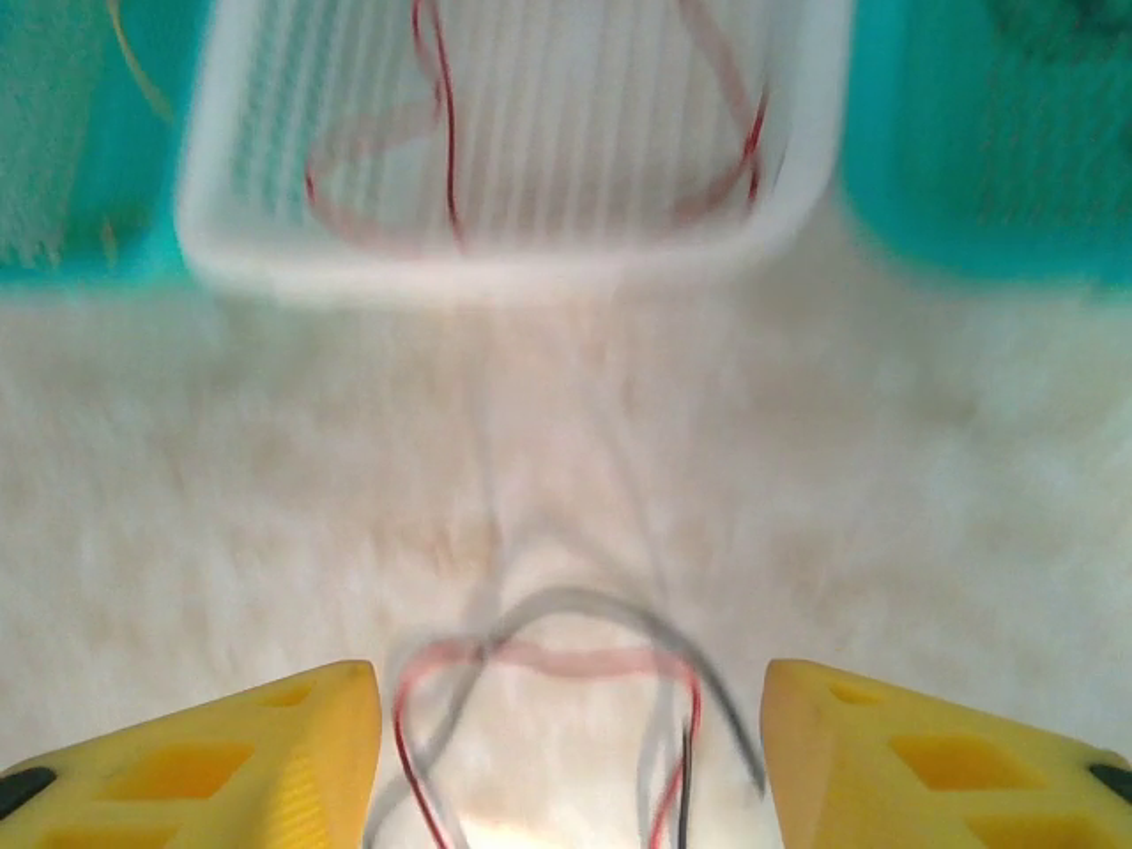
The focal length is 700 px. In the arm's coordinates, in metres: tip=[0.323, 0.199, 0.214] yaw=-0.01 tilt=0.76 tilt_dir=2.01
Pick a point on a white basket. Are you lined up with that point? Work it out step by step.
White basket: at (595, 124)
Going straight down, the gripper lands at: (762, 619)
Gap right in the picture ≈ -0.062 m
Gap up in the picture ≈ 0.235 m
Picture right, in the arm's axes = (cos(yaw), sin(yaw)) = (cos(-0.01), sin(-0.01)) = (1.000, -0.010)
Picture up, in the arm's axes = (-sin(yaw), cos(yaw)) = (0.010, 1.000)
Move = gap right · picture right + gap up · picture up = -0.062 · (1.000, -0.010) + 0.235 · (0.010, 1.000) = (-0.060, 0.236) m
Target = tip + move = (0.323, 0.199) + (-0.060, 0.236) = (0.263, 0.435) m
Length of the move = √((-0.060)² + 0.236²) = 0.244 m
Lined up (within 0.02 m)? 0.244 ≥ 0.02, so no
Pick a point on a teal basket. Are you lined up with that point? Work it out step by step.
Teal basket: at (987, 163)
Going straight down, the gripper lands at: (762, 619)
Gap right in the picture ≈ 0.100 m
Gap up in the picture ≈ 0.177 m
Picture right, in the arm's axes = (cos(yaw), sin(yaw)) = (cos(-0.01), sin(-0.01)) = (1.000, -0.010)
Picture up, in the arm's axes = (-sin(yaw), cos(yaw)) = (0.010, 1.000)
Move = gap right · picture right + gap up · picture up = 0.100 · (1.000, -0.010) + 0.177 · (0.010, 1.000) = (0.102, 0.176) m
Target = tip + move = (0.323, 0.199) + (0.102, 0.176) = (0.425, 0.375) m
Length of the move = √(0.102² + 0.176²) = 0.203 m
Lined up (within 0.02 m)? 0.203 ≥ 0.02, so no
